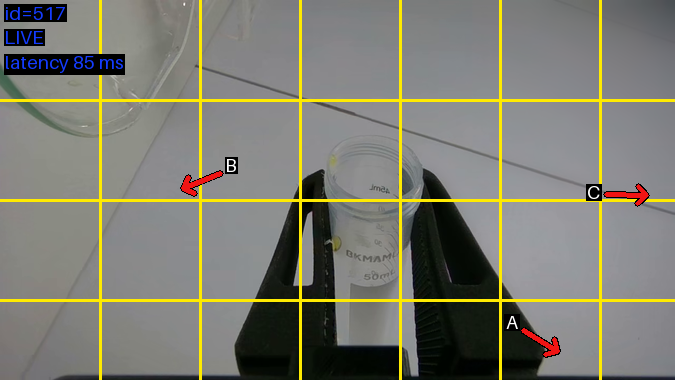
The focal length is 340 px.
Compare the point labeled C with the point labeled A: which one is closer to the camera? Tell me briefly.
The point labeled A, by the look of it.
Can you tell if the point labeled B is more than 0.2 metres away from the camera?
yep
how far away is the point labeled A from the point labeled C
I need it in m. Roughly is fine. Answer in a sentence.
It's about 0.26 metres.
